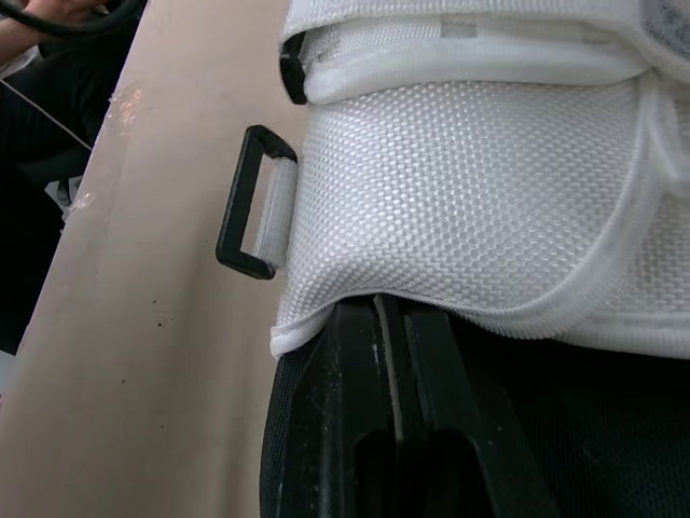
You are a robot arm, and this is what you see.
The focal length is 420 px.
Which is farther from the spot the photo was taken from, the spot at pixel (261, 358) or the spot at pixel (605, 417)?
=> The spot at pixel (261, 358).
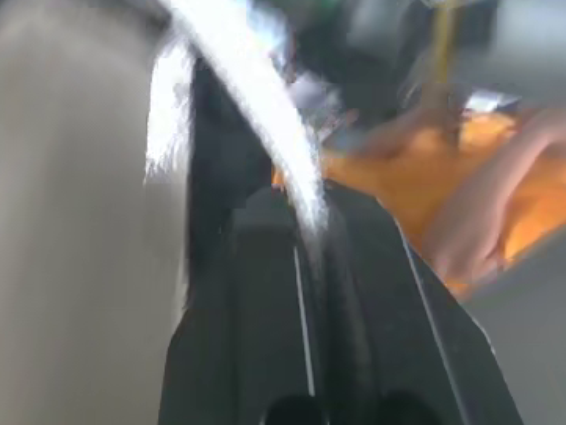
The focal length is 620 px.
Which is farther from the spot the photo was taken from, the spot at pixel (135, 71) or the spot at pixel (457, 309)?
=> The spot at pixel (135, 71).
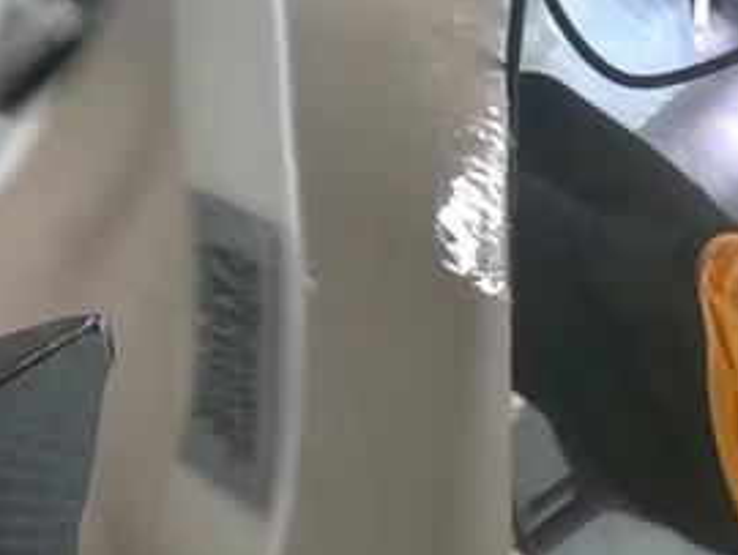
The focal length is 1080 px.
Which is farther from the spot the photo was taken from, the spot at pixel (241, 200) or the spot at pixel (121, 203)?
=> The spot at pixel (121, 203).
